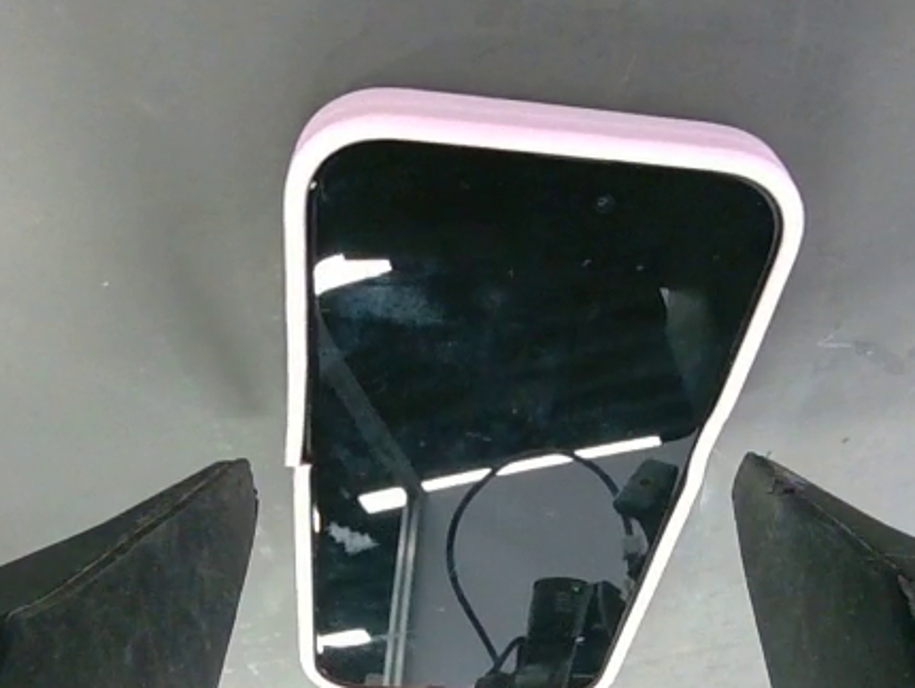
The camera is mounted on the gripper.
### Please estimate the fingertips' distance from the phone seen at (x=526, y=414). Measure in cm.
About 1.4 centimetres from the phone seen at (x=526, y=414).

